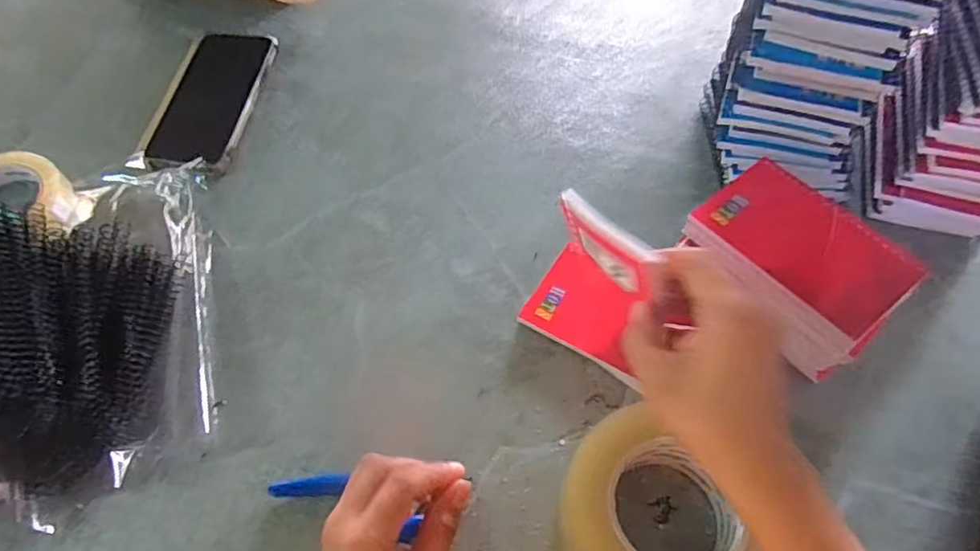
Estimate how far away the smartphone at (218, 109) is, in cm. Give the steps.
Edges: (243, 34), (178, 165)
Real span across the line of sight ≈ 13.7 cm
Span in the image = √((243 − 178)² + (165 − 34)²) = 146 px
Focal length ≈ 600 px
Depth = focal length × real span / span in the image = 600 × 13.7 / 146 = 56.3 cm
